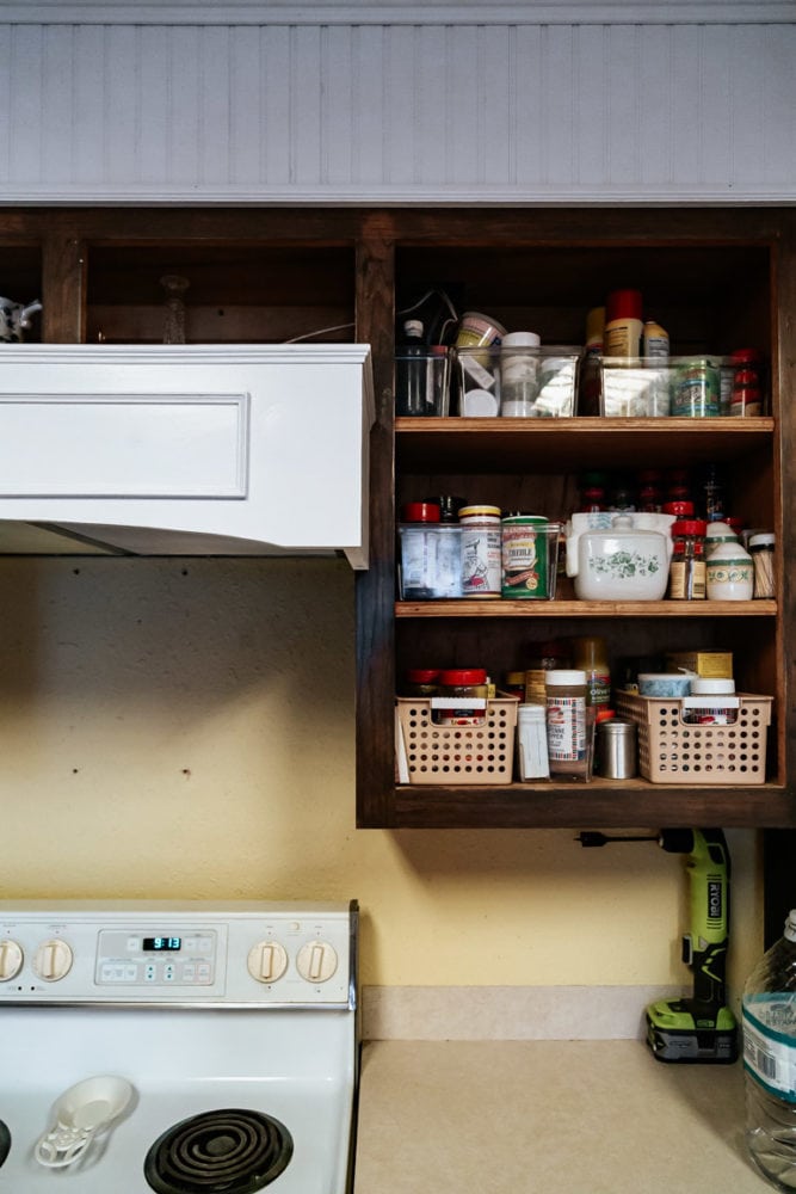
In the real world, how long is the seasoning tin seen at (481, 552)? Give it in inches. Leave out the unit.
4

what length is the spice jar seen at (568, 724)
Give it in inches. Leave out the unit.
5

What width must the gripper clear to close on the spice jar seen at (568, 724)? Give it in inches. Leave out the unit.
2

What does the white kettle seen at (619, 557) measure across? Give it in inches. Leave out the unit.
4

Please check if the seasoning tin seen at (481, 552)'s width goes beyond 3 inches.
no

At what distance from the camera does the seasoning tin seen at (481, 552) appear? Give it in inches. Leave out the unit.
43

